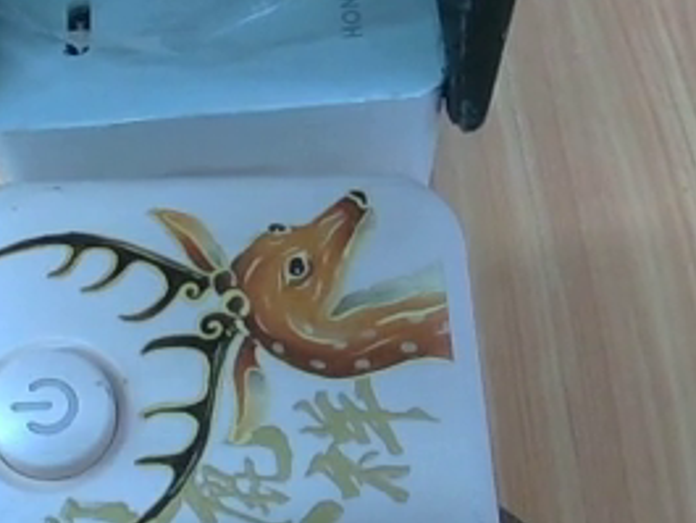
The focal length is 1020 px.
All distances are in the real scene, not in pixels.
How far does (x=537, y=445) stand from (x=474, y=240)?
0.055m

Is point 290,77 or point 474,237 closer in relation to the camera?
point 290,77

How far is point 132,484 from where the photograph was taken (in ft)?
0.301

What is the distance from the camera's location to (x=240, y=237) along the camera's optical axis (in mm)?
105

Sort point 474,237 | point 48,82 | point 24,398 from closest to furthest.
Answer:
point 24,398 < point 48,82 < point 474,237

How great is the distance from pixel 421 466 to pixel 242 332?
22 mm

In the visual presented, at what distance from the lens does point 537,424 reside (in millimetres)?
258

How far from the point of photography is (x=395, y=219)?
10.8 cm

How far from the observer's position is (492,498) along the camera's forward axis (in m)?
0.097

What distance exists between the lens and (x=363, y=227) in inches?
4.22

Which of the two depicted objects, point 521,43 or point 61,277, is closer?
point 61,277

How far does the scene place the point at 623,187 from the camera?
0.277 metres

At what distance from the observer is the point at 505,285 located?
10.59 inches

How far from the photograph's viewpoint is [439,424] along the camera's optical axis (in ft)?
0.322

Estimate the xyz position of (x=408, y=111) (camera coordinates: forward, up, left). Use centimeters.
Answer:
(11.5, 1.6, -0.6)

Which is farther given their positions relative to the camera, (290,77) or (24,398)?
(290,77)

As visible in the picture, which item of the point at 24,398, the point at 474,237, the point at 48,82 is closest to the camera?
the point at 24,398

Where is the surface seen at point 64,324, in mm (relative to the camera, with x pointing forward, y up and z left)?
(98, -6, 28)

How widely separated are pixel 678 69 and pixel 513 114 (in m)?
0.045

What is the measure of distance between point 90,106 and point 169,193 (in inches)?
0.57

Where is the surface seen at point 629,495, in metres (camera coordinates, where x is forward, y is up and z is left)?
(0.253, -0.057, -0.068)

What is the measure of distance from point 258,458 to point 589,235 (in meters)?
0.194
